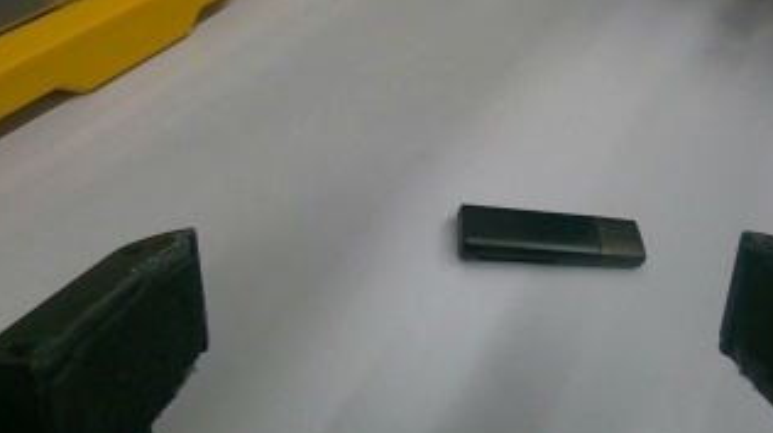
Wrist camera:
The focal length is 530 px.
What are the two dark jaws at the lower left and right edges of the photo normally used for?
Gripping and holding objects.
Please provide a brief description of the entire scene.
A small, dark, rectangular object resembling a USB stick lies on a plain, light-coloured surface. Two dark gripper jaws are visible at the lower left and right edges. Part of a yellow object can be seen in the upper left corner.
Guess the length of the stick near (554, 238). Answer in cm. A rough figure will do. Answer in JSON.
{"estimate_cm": 6}
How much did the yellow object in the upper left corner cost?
The photo cannot show its price.
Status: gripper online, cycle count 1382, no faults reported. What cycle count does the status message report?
1382 cycles.
